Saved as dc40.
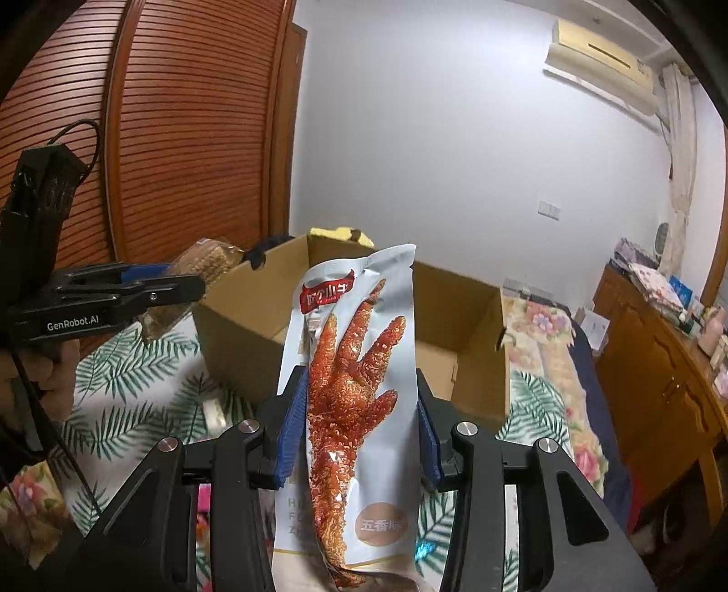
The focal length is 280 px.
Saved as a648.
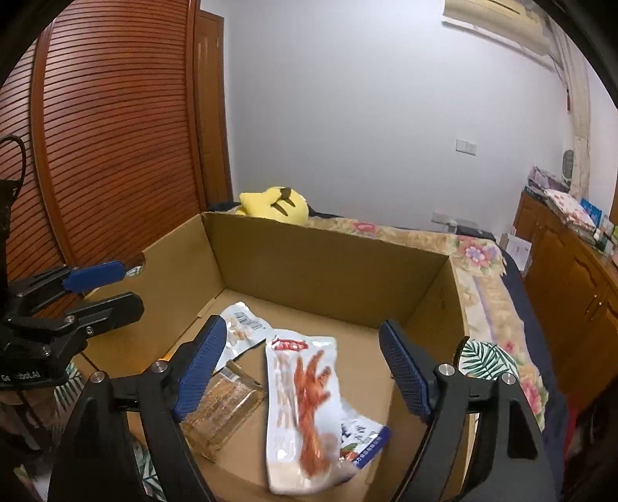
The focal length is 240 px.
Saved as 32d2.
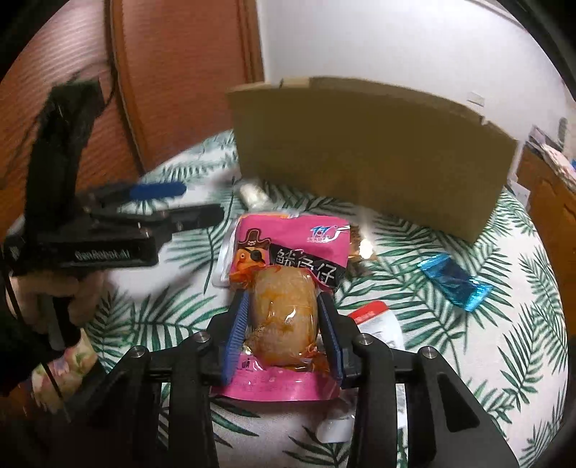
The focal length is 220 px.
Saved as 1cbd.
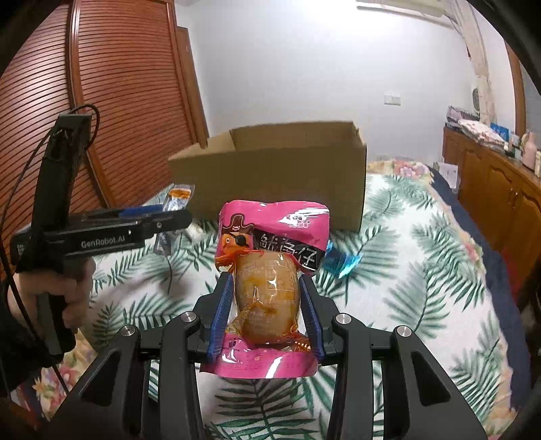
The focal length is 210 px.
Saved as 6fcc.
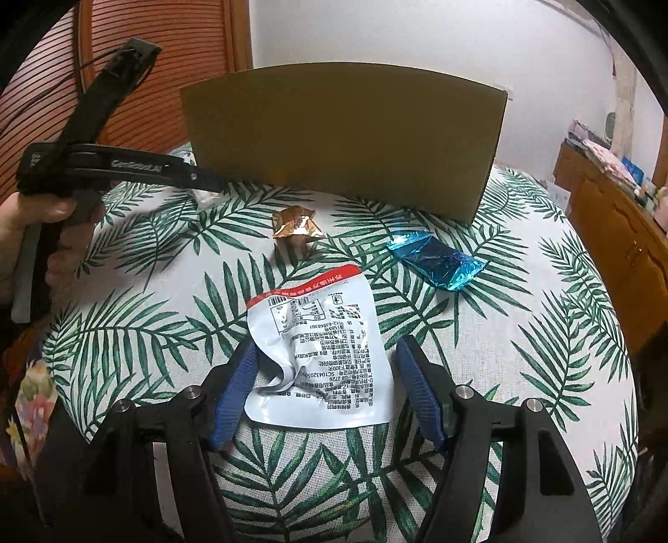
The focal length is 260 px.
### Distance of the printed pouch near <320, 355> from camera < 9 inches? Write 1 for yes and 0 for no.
1

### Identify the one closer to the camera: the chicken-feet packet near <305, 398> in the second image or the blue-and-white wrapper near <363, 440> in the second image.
blue-and-white wrapper

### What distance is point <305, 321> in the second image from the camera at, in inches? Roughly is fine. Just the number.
12

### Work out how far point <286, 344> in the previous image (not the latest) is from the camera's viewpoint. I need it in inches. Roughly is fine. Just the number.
4

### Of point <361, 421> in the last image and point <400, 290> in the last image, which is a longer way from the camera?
point <400, 290> in the last image

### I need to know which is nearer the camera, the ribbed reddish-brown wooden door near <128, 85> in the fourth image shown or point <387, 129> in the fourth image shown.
ribbed reddish-brown wooden door near <128, 85> in the fourth image shown

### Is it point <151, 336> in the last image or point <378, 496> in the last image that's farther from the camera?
point <151, 336> in the last image

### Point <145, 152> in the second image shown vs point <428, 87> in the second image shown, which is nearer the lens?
point <145, 152> in the second image shown

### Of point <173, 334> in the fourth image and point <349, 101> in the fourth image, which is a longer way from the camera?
point <349, 101> in the fourth image

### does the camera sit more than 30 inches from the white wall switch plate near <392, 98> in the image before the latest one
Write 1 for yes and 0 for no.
1

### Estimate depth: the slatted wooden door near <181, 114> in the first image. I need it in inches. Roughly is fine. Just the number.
23

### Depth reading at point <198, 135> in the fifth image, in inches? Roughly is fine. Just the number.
9

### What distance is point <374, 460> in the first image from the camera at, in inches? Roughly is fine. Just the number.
4

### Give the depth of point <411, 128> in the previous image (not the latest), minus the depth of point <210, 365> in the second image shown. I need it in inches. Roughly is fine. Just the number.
56

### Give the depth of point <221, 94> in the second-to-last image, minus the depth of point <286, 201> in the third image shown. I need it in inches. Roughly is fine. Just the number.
66

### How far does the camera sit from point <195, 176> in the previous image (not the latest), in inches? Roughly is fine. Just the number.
12

